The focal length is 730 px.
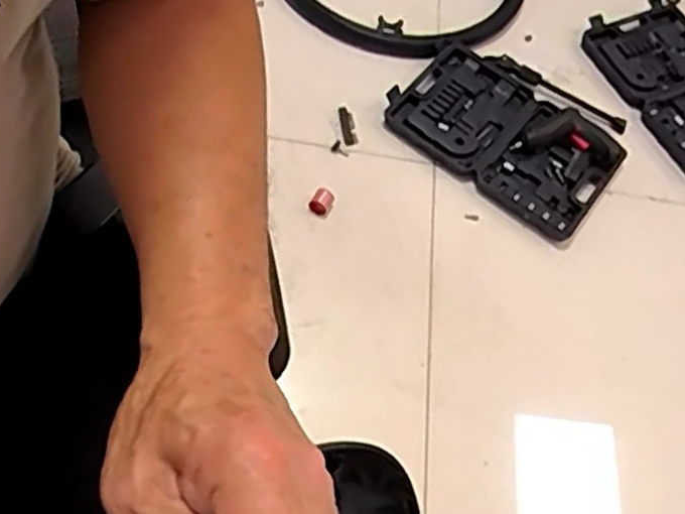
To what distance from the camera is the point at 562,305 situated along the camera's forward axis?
1.152 m

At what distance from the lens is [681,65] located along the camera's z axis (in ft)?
4.745

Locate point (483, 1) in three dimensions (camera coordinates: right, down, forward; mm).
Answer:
(286, -520, 1495)

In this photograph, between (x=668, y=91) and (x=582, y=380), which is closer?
(x=582, y=380)

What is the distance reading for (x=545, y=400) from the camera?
1051 mm

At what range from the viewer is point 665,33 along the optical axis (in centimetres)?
149.3

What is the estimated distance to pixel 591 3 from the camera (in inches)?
59.97

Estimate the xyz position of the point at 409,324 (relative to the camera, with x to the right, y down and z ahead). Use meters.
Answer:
(0.102, 0.102, 1.118)

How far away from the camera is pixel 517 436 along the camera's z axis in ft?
3.405

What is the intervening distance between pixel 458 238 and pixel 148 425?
966mm

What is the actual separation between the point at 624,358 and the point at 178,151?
96.5 centimetres

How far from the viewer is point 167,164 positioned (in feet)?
1.108

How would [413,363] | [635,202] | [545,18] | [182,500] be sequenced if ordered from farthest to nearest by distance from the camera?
[545,18] → [635,202] → [413,363] → [182,500]

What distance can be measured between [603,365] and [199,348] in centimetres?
93.5

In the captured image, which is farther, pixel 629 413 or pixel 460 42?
pixel 460 42

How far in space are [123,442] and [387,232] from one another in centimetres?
93.6

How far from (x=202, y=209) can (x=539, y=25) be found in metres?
1.302

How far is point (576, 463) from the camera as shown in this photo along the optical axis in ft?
3.387

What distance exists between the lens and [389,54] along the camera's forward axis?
1.345 meters

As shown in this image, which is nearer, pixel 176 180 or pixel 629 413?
pixel 176 180

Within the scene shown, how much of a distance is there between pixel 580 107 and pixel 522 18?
0.251m

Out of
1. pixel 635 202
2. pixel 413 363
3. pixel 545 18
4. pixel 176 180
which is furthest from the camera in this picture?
pixel 545 18

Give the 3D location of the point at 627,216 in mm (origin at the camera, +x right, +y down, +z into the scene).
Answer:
(496, -71, 1284)
